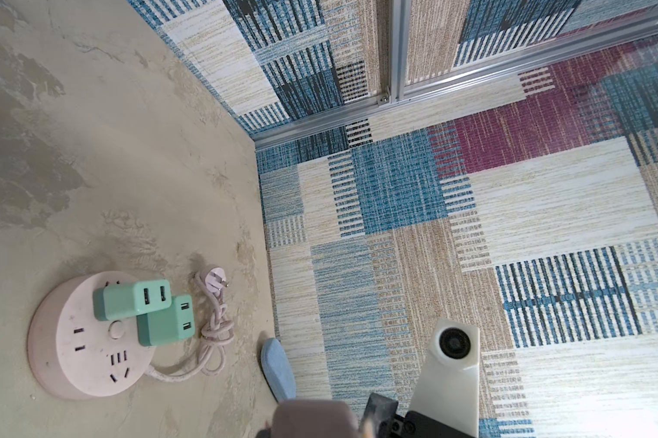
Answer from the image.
Input: How far does the camera sit from the teal plug at [127, 299]? Report lengths in metres.
Output: 0.252 m.
Input: How wide is the teal plug at [127, 299] from the gripper's point of view? Report lengths in metres.
Output: 0.027 m.
